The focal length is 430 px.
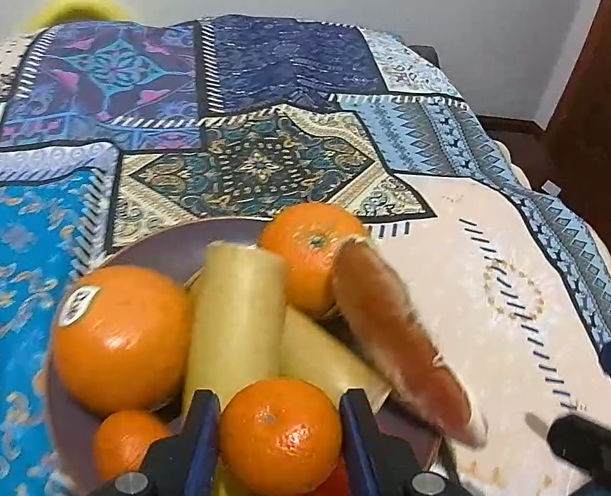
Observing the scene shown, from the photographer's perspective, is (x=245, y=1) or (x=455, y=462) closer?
(x=455, y=462)

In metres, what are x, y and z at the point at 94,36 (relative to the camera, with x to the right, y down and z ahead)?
(-0.248, -0.264, 0.431)

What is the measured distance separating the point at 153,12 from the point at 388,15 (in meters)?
0.782

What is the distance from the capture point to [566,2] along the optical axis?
149.8 cm

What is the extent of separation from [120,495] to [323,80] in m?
0.469

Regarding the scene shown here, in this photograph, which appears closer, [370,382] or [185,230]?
[370,382]

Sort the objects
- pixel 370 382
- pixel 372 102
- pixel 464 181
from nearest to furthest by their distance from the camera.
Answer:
pixel 370 382
pixel 464 181
pixel 372 102

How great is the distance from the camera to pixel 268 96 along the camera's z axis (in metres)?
0.424

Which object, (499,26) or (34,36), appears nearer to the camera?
(34,36)

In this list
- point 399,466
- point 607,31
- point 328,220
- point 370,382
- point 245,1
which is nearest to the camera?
point 399,466

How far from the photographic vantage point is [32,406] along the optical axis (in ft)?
0.522

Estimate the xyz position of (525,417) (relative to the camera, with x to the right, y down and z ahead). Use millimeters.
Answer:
(130, 96, 214)

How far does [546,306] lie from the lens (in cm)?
27.9

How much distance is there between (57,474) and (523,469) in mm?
233

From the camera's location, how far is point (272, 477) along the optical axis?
97 millimetres

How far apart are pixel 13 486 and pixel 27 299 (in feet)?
0.338

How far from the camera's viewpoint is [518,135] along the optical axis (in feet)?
6.610

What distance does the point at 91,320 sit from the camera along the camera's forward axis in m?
0.150

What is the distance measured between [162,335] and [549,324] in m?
0.257

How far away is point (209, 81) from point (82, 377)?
1.246ft

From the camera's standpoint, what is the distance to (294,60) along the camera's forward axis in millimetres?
467

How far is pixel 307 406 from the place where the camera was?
105 mm

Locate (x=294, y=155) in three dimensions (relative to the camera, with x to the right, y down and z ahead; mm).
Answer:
(-9, -82, 375)
